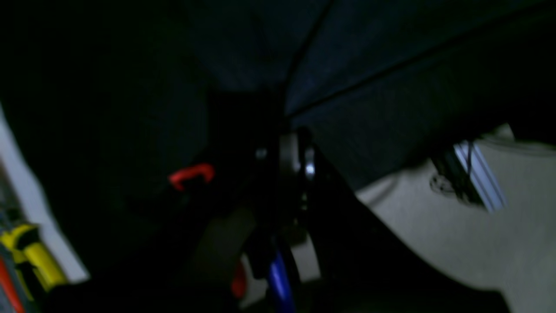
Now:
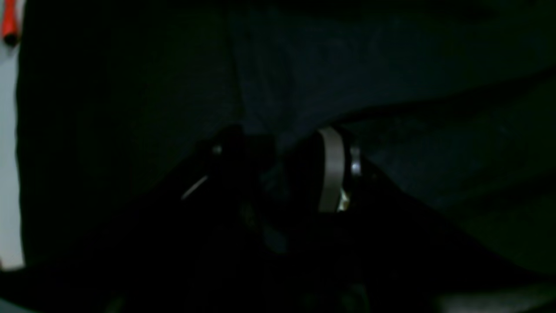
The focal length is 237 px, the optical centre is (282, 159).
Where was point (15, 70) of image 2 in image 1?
out of view
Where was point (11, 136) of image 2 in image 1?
out of view
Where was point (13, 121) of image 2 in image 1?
out of view
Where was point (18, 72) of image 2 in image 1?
out of view
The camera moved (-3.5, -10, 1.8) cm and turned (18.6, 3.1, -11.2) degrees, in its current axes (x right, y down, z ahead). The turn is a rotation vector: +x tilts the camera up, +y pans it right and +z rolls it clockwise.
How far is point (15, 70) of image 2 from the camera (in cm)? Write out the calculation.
Same point in image 1: out of view, so can't triangulate
Depth ≈ 19.2 cm
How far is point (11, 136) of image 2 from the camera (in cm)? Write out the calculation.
Same point in image 1: out of view, so can't triangulate
Depth ≈ 18.2 cm
